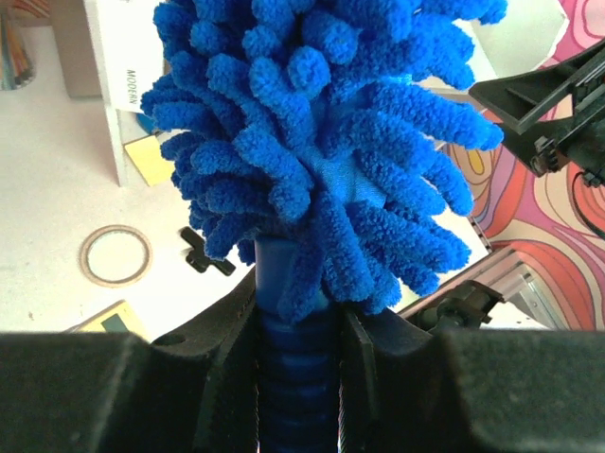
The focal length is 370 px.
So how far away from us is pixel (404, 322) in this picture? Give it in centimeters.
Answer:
8.8 cm from the camera.
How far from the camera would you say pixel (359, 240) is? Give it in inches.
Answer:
Roughly 3.5 in.
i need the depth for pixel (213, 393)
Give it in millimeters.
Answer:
I'd say 54 mm.
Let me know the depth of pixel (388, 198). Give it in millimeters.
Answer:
It's about 91 mm away.
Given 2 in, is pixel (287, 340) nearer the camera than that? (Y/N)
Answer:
N
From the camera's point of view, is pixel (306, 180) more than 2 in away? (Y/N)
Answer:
Y
